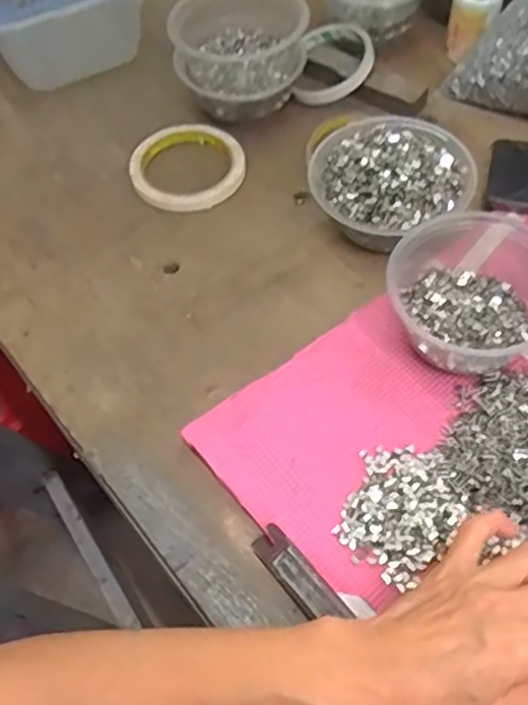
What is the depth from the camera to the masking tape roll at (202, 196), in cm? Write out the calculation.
Edges: (129, 168), (246, 168)
True size across the line of sight ≈ 10.1 cm
Size in pixels = 246 - 129 = 117 px
Focal length ≈ 670 px
Depth = focal length * true size / size in pixels = 670 * 10.1 / 117 = 57.8 cm
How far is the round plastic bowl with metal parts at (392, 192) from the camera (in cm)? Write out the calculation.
Edges: (324, 212), (457, 138)
True size across the line of sight ≈ 11.8 cm
Size in pixels = sqrt((457 - 324)^2 + (212 - 138)^2) = 152 px
Depth = focal length * true size / size in pixels = 670 * 11.8 / 152 = 52.0 cm
